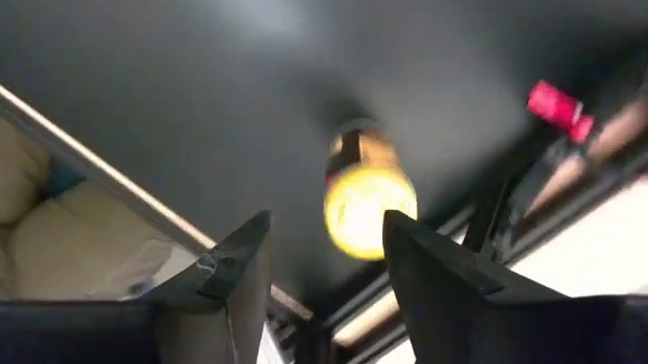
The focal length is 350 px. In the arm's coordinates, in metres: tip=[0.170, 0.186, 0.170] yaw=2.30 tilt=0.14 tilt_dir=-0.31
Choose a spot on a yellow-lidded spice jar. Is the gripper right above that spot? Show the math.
Yellow-lidded spice jar: pixel (367, 197)
Where the gripper would land: (346, 98)
Error right in the picture ≈ 0.013 m
Error up in the picture ≈ -0.025 m
Picture right, in the arm's axes = (cos(yaw), sin(yaw)) = (cos(2.30), sin(2.30)) = (-0.666, 0.746)
Picture up, in the arm's axes = (-sin(yaw), cos(yaw)) = (-0.746, -0.666)
Move = error right * picture right + error up * picture up = 0.013 * (-0.666, 0.746) + (-0.025) * (-0.746, -0.666) = (0.010, 0.026) m
Target = tip + move = (0.170, 0.186) + (0.010, 0.026) = (0.180, 0.212) m
Length of the move = sqrt(0.010^2 + 0.026^2) = 0.028 m
Lined up (within 0.02 m)? 0.028 >= 0.02, so no
